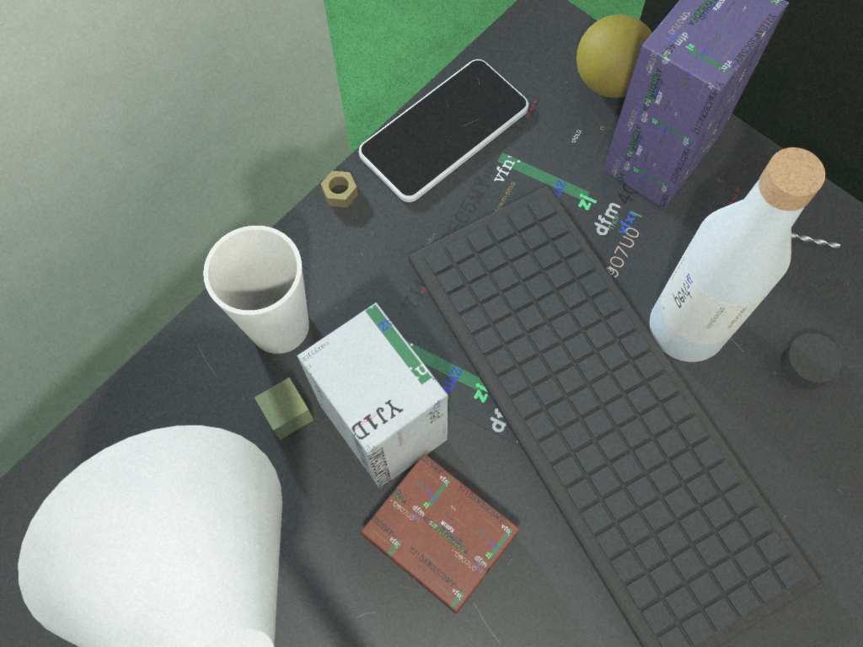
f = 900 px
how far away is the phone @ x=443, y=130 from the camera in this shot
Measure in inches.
Roughly 29.8 inches.

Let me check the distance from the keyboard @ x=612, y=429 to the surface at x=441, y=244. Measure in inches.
Roughly 7.7 inches.

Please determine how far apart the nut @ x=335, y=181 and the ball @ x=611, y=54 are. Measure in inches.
Roughly 9.7 inches.

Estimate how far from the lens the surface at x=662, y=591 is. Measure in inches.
Roughly 24.1 inches.

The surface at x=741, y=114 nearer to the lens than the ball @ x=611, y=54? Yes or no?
No.

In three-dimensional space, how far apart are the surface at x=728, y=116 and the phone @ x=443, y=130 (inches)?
Roughly 9.1 inches.

